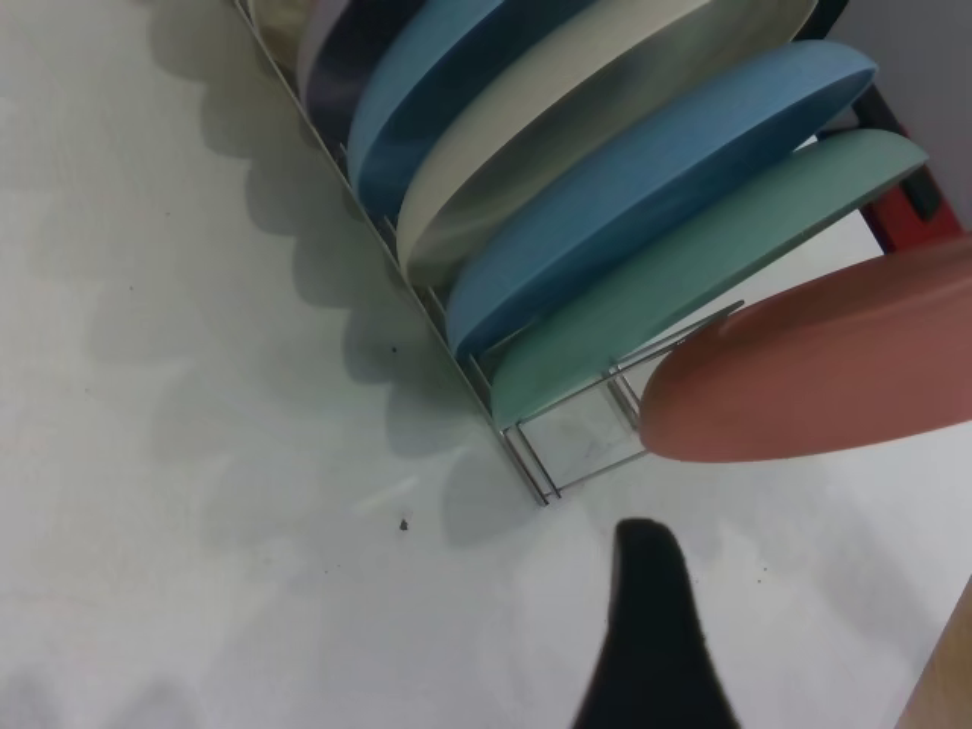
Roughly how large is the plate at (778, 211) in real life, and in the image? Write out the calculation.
Actual size ≈ 16.2 cm
Edges: (493, 395), (896, 135)
Size in the image = √((896 − 493)² + (395 − 135)²) = 480 px
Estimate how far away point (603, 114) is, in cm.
35.9
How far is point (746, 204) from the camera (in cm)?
28.5
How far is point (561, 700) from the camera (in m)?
0.405
